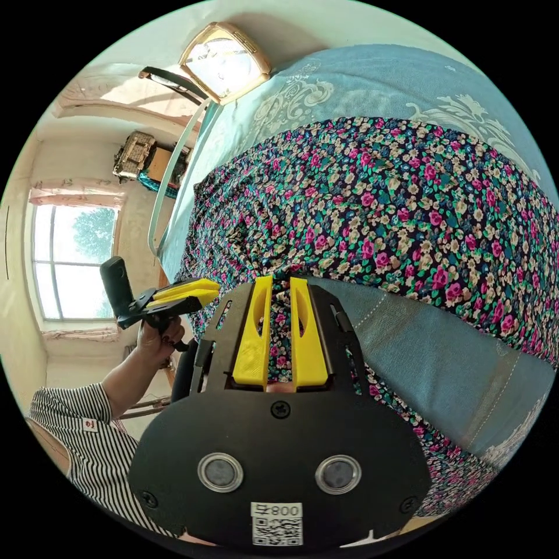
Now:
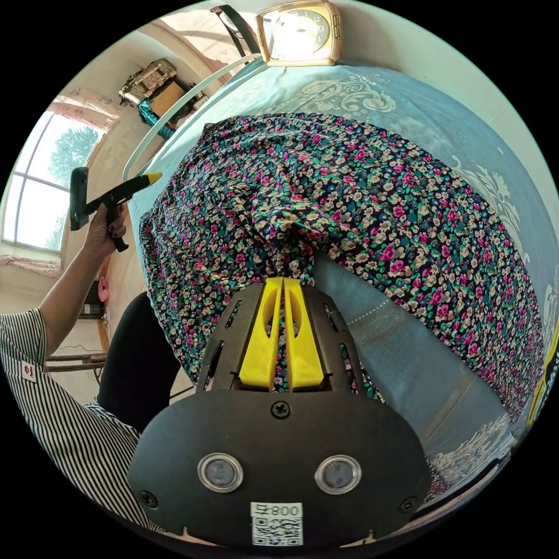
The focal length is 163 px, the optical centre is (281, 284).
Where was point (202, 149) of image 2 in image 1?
[199, 209]
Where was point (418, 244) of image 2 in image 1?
[399, 225]
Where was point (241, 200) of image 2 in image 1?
[237, 246]
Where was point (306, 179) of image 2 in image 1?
[277, 207]
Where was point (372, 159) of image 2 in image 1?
[326, 158]
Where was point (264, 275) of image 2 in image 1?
hidden
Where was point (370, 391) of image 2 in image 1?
[386, 397]
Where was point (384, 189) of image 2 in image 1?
[346, 183]
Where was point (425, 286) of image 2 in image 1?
[421, 270]
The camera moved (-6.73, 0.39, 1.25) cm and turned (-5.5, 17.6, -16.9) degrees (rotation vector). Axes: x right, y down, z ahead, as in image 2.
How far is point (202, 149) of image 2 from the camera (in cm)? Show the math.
Same point in image 1: (199, 209)
Lens distortion: too large to triangulate
Depth by eye ≈ 27.0 cm
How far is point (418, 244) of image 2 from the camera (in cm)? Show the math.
Same point in image 1: (399, 225)
Lens distortion: too large to triangulate
Depth by eye ≈ 13.8 cm
